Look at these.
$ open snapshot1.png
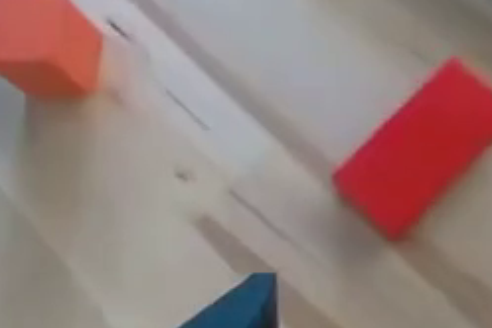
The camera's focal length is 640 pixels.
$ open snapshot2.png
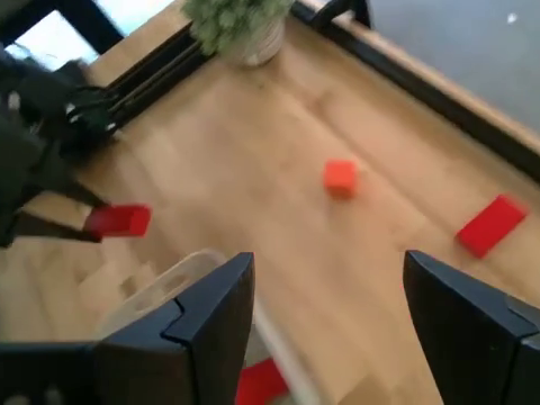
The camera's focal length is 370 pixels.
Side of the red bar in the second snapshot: right.
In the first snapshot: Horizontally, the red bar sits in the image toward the right.
